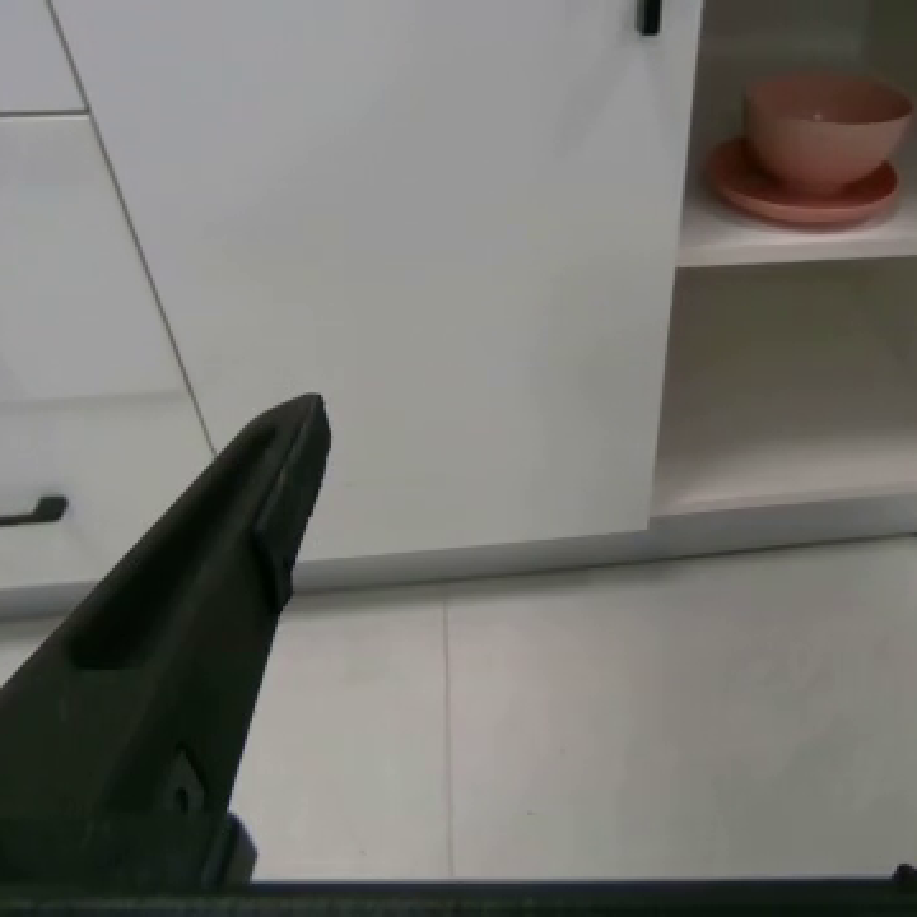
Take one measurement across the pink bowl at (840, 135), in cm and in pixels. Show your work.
True size ≈ 12.9 cm
Opposite edges: (747, 135), (902, 135)
Size in pixels = 902 - 747 = 155 px
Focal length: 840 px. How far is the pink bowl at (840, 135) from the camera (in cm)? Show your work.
Distance from the camera = focal length × true size / size in pixels = 840 × 12.9 / 155 = 69.9 cm
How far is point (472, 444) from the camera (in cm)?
74.6
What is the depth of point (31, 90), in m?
0.517
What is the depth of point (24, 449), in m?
0.688
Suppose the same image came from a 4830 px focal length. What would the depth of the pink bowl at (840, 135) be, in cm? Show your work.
Distance from the camera = focal length × true size / size in pixels = 4830 × 12.9 / 155 = 402.0 cm
